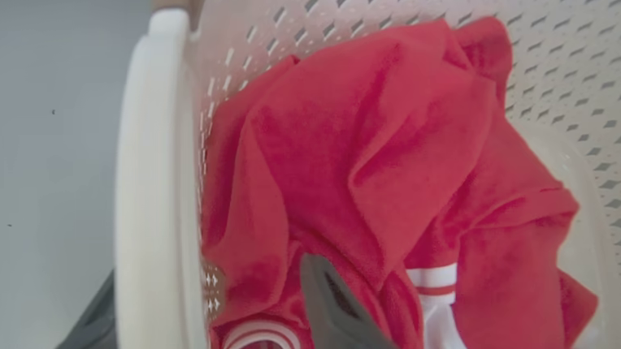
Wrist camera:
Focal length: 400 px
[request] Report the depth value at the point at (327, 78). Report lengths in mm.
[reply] Approximately 147 mm.
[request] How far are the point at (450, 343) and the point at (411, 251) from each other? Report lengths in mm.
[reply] Approximately 39 mm.
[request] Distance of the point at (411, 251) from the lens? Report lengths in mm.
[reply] Approximately 163 mm.
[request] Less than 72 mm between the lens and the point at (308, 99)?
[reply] No.
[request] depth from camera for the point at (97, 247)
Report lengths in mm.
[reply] Approximately 198 mm.
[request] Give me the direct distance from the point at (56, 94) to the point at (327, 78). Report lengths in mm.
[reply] Approximately 171 mm.
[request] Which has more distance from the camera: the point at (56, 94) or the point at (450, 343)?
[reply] The point at (56, 94).
